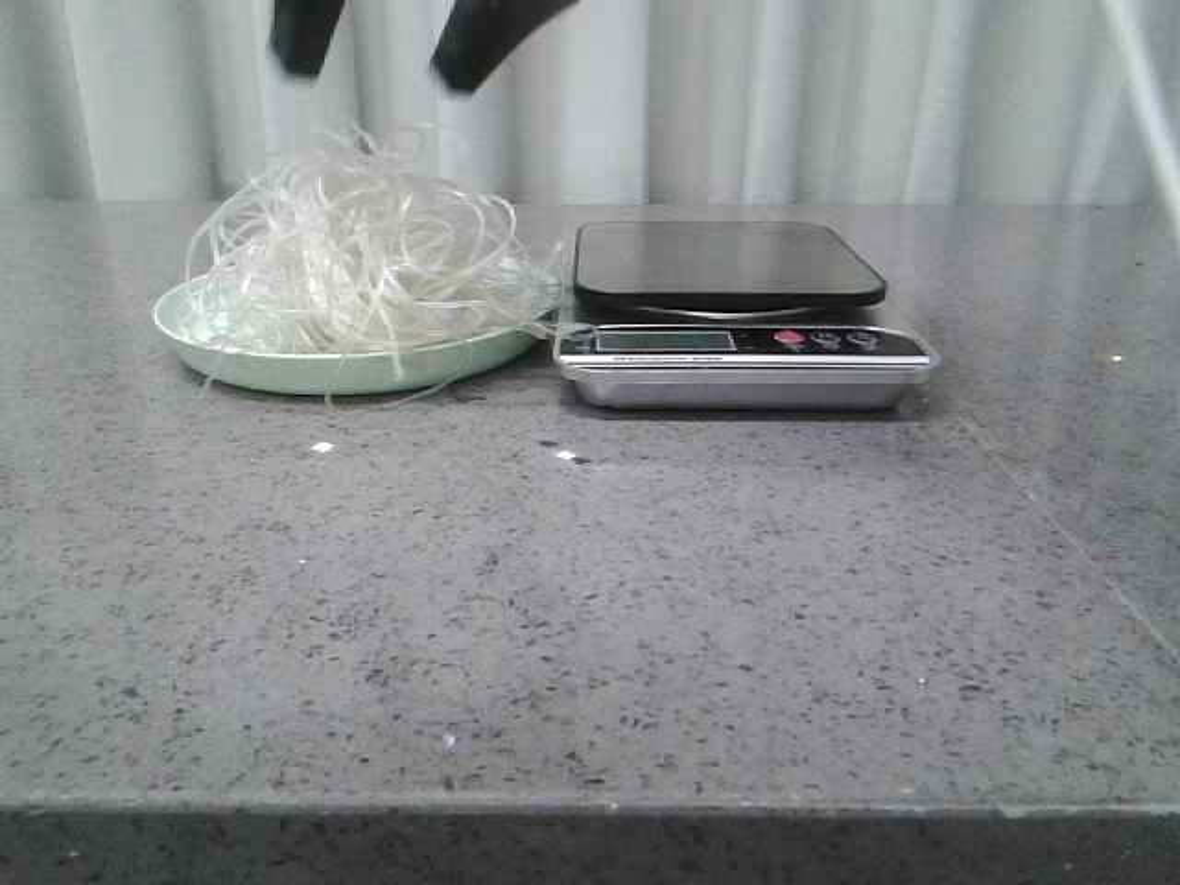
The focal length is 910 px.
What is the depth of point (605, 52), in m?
0.723
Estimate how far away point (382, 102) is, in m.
0.797
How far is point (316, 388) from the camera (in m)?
0.351
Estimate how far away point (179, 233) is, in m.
0.785
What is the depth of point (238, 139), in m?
0.815
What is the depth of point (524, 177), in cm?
82.8
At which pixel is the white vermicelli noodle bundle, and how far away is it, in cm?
(316, 251), 34.6 cm
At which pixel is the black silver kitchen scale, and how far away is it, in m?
(718, 314), 0.379 m
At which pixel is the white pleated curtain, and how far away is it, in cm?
(104, 102), 73.5 cm
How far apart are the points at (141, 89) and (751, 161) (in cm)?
50.2
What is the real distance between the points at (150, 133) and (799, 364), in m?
0.643
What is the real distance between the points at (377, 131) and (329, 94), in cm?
7.1
